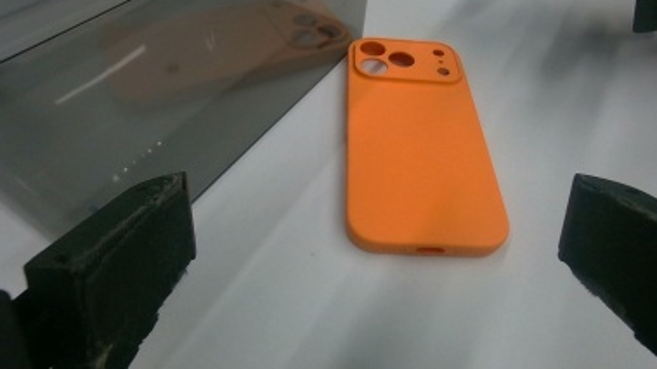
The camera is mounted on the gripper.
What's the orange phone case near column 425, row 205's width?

~7.3 cm.

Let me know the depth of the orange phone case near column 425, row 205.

~17.5 cm.

